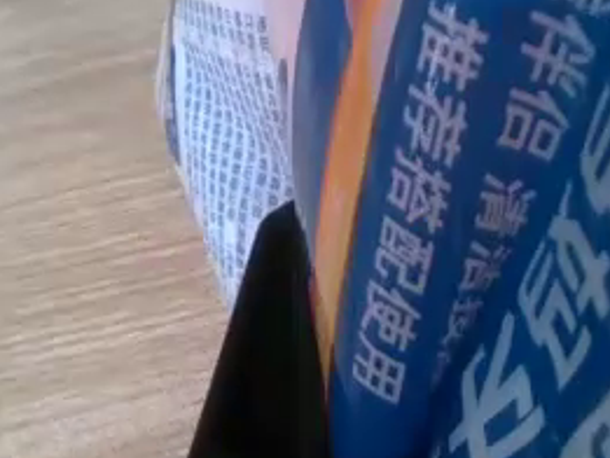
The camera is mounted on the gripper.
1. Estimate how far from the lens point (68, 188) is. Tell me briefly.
About 21.7 cm.
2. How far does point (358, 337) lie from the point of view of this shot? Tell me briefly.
Roughly 7.2 cm.
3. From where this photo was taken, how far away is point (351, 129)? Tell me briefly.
7.2 cm.
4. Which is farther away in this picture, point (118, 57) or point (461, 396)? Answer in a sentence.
Point (118, 57) is farther.
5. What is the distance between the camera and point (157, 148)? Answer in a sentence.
I'd say 21.6 cm.
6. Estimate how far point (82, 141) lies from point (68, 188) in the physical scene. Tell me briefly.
approx 1.4 cm
